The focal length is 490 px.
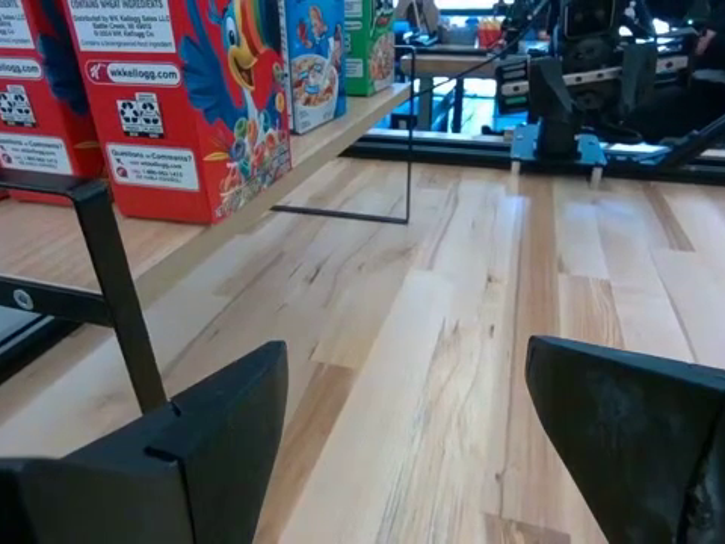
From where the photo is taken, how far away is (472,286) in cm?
42.8

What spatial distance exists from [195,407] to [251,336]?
305mm

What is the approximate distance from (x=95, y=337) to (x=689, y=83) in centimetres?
59.3

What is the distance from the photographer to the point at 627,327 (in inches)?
14.69

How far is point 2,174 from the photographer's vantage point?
13.7cm

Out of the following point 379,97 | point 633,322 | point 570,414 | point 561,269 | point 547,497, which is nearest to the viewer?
point 570,414

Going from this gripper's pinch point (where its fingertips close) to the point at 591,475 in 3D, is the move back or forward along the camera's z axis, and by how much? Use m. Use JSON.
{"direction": "back", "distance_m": 0.027}

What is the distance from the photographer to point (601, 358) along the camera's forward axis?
0.081 m

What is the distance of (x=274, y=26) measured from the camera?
20.1 cm

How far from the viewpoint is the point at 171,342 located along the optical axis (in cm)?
36.5

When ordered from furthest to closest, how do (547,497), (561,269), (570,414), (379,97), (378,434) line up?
(561,269), (379,97), (378,434), (547,497), (570,414)

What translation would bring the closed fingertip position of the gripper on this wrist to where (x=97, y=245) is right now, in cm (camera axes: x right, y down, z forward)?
(-8.1, -2.7, 2.2)

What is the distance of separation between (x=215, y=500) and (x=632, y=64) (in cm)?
52.5

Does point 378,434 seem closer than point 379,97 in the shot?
Yes

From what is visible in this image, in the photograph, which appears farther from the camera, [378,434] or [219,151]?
[378,434]

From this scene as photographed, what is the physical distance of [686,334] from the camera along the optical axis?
363 millimetres

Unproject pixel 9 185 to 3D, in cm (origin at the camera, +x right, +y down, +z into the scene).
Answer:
(-9.3, -2.3, 12.8)

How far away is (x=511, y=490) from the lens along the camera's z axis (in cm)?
25.1

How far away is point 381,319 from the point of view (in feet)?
1.266

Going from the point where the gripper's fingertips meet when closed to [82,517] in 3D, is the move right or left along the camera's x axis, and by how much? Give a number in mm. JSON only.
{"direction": "left", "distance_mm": 35}

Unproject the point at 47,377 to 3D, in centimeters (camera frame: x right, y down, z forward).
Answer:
(-21.7, 7.2, 33.2)

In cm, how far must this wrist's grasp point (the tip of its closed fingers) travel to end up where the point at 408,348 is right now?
24.9

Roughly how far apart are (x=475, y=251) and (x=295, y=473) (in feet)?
0.978

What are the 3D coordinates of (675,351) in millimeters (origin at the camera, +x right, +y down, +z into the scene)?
(224, 57, 346)

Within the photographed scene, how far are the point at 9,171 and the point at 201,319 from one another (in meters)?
0.262

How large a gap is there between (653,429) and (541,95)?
1.666ft

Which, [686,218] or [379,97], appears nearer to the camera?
[379,97]
